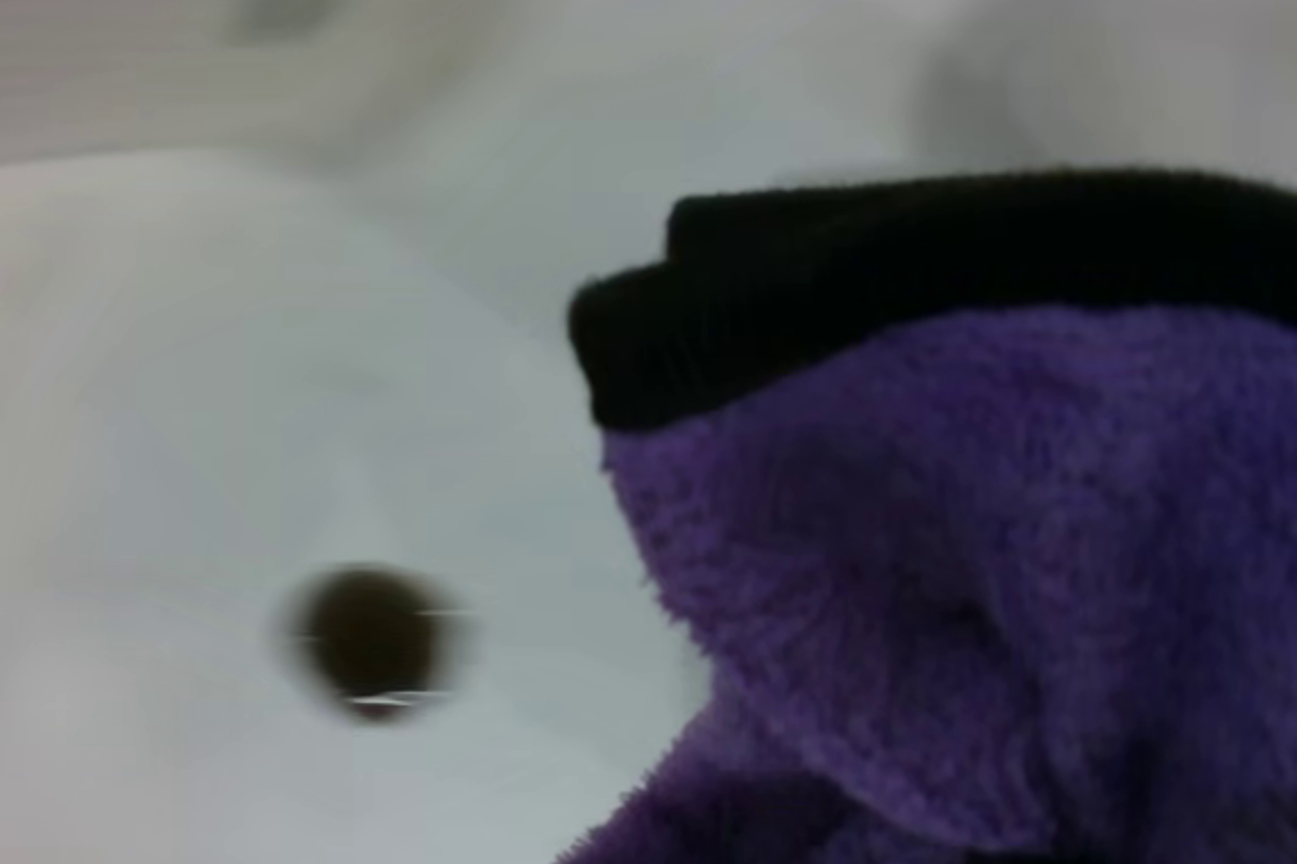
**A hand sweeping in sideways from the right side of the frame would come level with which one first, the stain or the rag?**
the rag

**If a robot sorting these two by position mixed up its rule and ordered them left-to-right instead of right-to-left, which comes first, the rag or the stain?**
the stain

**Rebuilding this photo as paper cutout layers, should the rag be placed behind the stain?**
no

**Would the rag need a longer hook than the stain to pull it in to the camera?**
no

